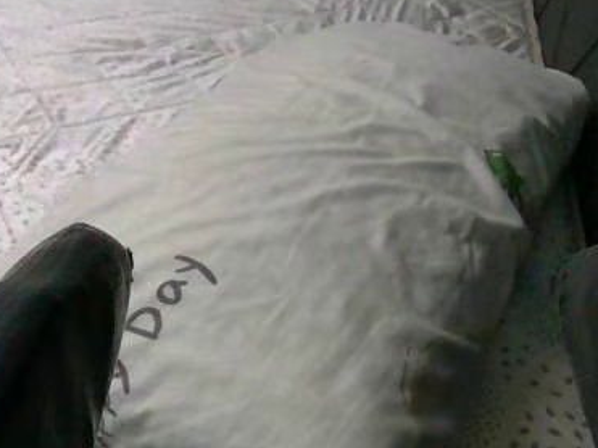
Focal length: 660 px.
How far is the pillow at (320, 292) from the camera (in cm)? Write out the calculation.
Actual size ≈ 30.5 cm
Edge pixels: (68, 196), (475, 351)
Size in pixels = sqrt((475 - 68)^2 + (351 - 196)^2) = 436 px
Distance = focal length * actual size / size in pixels = 660 * 30.5 / 436 = 46.2 cm
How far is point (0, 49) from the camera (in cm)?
89.0
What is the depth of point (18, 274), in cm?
8.1
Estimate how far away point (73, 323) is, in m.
0.076
